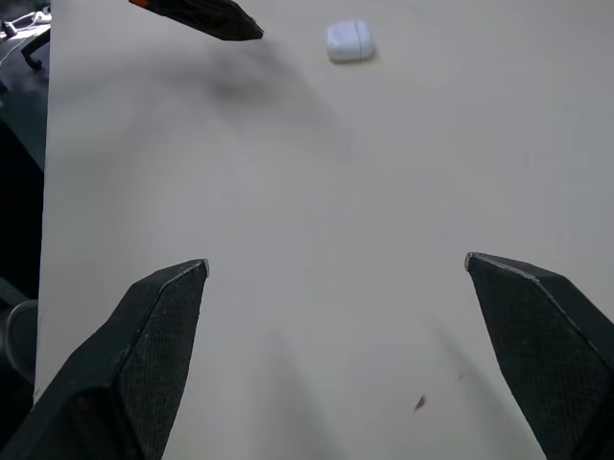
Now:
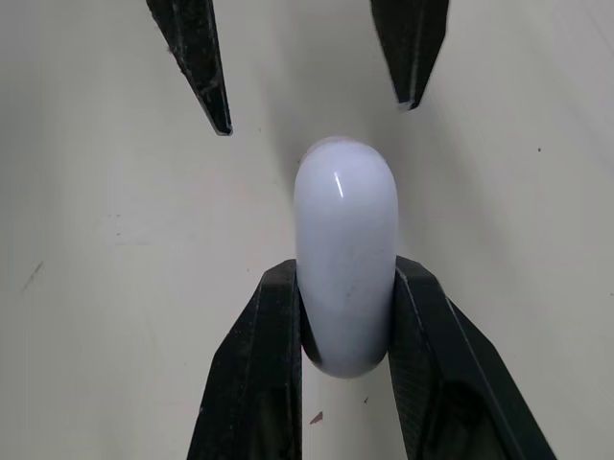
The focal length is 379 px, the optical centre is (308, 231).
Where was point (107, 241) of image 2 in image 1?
hidden
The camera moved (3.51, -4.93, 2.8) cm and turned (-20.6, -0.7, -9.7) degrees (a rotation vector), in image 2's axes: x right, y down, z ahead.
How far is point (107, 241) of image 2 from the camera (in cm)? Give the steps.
Same point in image 1: hidden, so can't triangulate
Estimated depth ≈ 18.3 cm
